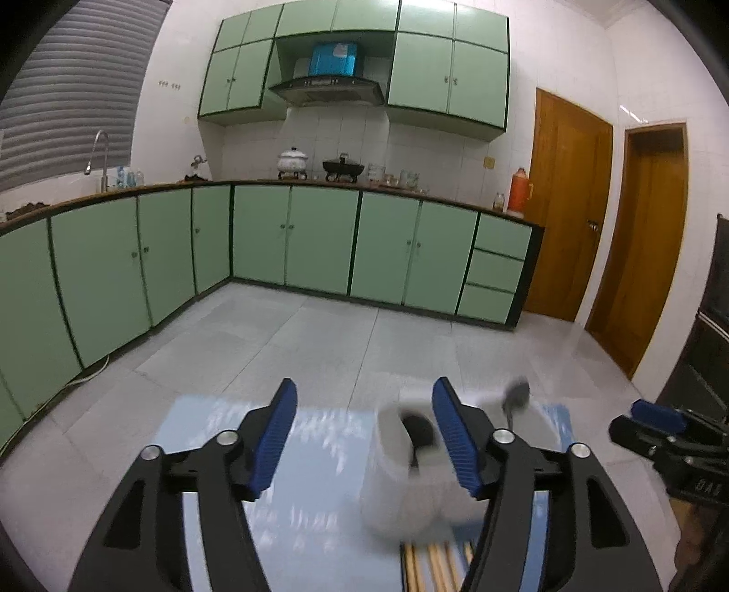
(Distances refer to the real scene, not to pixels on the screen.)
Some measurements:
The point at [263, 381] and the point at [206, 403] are 84 cm apart.
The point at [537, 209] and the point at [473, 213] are 90 cm apart.
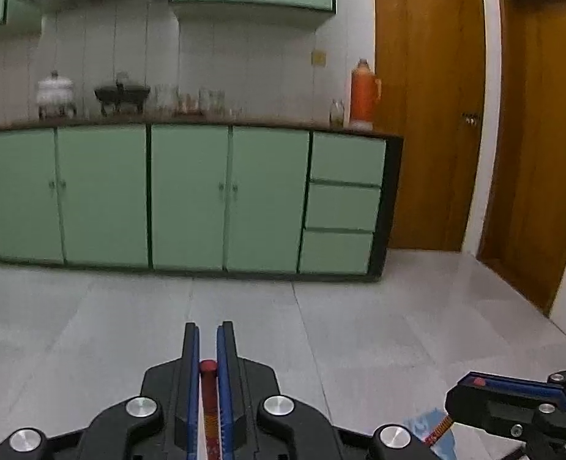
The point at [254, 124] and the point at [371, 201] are 67 cm apart.
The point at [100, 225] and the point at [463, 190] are 237 cm apart.
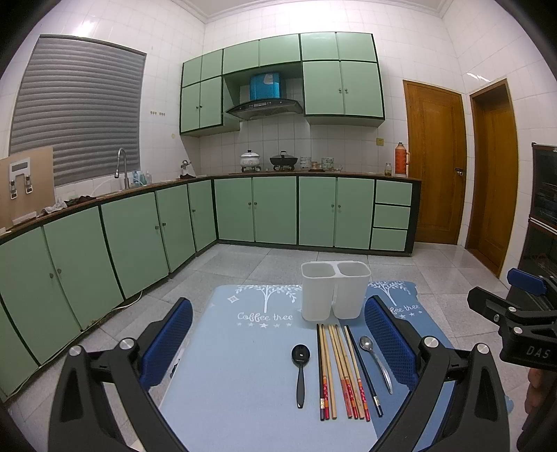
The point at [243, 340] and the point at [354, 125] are 244 cm apart.
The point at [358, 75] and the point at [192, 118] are 192 cm apart.
